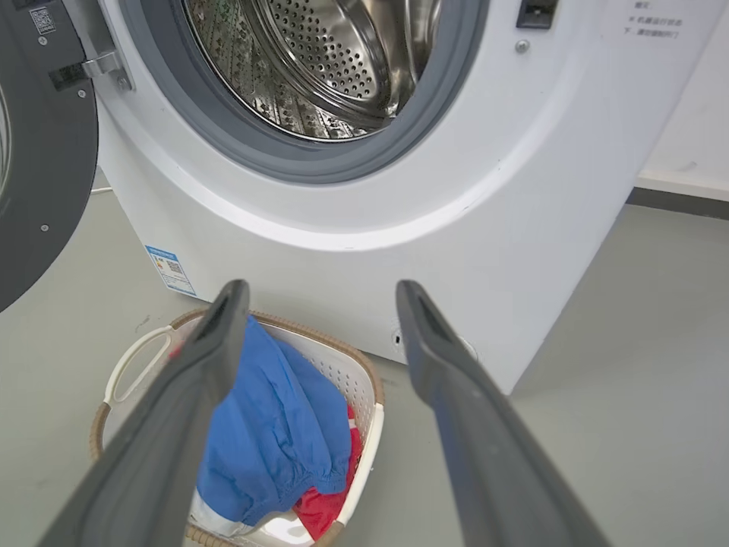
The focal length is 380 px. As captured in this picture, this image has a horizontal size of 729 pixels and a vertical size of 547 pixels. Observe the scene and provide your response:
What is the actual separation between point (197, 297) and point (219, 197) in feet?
0.88

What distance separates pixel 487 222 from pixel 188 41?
0.38 m

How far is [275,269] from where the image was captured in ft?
1.69

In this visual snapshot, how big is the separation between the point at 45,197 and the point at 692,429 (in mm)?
886

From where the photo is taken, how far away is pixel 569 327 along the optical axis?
2.240ft

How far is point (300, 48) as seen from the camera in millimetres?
673

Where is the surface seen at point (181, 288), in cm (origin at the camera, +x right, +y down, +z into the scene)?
(-34.1, 2.7, 65.9)

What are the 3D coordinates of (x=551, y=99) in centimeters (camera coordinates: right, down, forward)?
(13.4, -12.6, 28.5)

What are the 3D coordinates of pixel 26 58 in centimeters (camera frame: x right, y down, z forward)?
(-31.8, -20.5, 30.1)

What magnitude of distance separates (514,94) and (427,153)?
0.08 meters

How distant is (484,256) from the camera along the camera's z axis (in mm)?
388

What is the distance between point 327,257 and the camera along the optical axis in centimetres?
45.9

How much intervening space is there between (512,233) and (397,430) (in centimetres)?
33.5

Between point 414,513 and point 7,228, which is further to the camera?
point 414,513

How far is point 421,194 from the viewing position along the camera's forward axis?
1.246 feet

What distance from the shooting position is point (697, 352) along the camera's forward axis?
652mm

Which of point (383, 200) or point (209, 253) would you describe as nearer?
point (383, 200)

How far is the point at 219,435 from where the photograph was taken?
0.41 metres

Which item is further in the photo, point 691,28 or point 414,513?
point 414,513

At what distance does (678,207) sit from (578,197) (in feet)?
2.58

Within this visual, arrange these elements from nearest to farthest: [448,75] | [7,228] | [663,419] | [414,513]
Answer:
[448,75] → [7,228] → [414,513] → [663,419]

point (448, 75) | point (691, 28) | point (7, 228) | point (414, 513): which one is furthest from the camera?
point (414, 513)

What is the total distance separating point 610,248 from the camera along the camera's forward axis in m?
0.82
